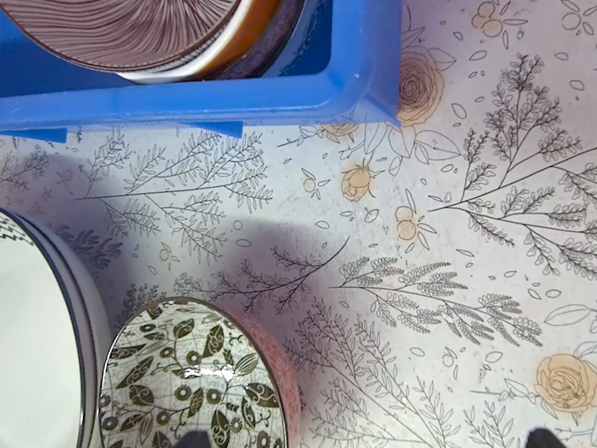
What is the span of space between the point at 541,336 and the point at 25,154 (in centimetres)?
39.3

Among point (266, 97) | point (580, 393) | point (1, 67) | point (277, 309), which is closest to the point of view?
point (266, 97)

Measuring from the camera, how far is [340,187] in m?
0.253

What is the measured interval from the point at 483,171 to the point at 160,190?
213 millimetres

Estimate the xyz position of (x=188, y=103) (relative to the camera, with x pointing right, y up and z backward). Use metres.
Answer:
(-0.041, 0.044, -0.177)

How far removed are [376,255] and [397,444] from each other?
3.80 inches

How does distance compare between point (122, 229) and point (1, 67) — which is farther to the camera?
point (1, 67)

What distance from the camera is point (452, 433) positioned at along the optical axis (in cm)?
22.4

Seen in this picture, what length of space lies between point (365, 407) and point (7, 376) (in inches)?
11.05

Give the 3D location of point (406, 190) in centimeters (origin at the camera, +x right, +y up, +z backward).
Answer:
(6.0, 1.7, -23.4)

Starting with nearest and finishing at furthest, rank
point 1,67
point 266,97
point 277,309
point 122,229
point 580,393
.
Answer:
point 266,97
point 580,393
point 277,309
point 122,229
point 1,67

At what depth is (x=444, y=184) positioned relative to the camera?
0.224 m

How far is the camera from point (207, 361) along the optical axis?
0.284 m

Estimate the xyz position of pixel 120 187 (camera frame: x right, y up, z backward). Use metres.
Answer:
(-0.123, 0.025, -0.337)

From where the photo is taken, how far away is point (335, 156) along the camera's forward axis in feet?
0.836

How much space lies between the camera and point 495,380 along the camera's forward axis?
21.3 cm

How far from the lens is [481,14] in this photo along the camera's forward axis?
8.38 inches

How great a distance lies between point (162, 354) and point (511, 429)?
0.649ft

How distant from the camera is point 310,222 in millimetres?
263

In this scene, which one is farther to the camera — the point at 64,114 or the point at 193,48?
the point at 64,114

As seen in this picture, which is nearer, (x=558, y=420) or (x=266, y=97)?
(x=266, y=97)

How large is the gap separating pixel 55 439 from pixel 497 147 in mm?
347

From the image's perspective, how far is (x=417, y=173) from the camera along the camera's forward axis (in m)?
0.230
